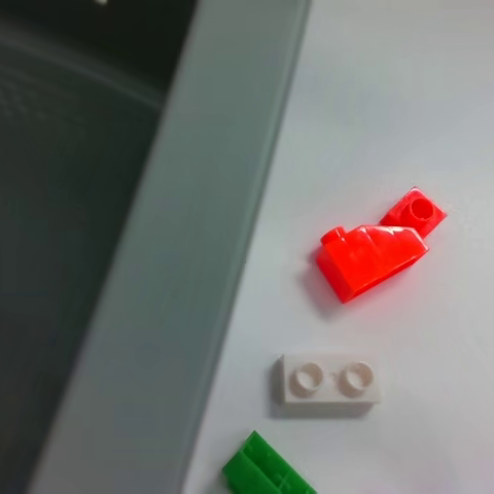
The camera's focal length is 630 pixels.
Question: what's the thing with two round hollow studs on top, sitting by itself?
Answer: a white toy brick

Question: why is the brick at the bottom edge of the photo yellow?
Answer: it's green, not yellow

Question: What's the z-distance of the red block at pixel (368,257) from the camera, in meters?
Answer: About 0.212 m

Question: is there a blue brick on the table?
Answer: no, there's no blue brick in view.

